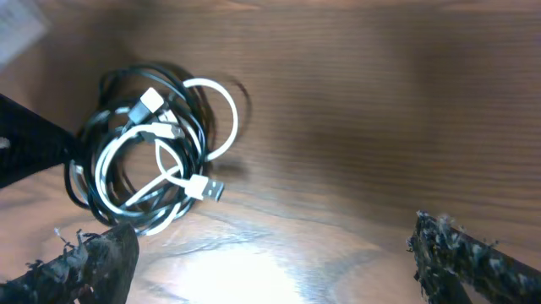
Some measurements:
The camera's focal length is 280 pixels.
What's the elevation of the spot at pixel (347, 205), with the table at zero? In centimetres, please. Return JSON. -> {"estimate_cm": 0.0}
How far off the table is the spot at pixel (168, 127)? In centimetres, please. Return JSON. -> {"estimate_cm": 2.0}
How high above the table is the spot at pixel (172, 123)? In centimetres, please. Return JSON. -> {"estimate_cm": 1.7}
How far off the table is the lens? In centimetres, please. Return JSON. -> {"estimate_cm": 20.1}
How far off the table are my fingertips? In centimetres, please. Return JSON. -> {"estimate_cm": 10.4}
